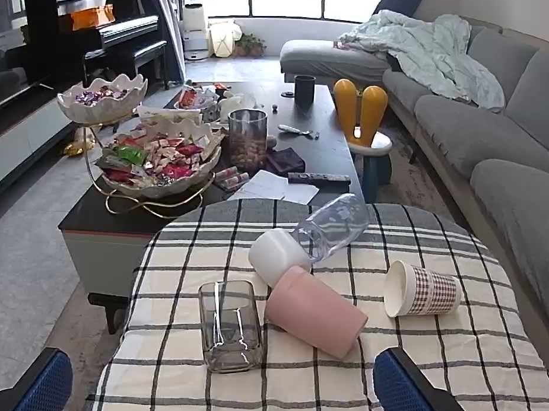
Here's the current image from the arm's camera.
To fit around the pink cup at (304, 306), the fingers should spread 0.066 meters.
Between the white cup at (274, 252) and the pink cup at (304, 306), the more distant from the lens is the white cup.
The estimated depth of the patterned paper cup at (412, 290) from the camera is 0.396 meters.
